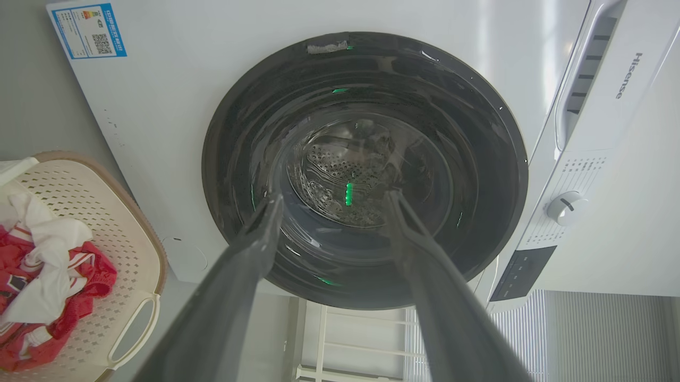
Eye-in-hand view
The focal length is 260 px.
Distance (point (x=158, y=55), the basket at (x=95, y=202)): 24 cm
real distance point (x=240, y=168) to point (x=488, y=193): 39 cm
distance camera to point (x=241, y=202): 46 cm
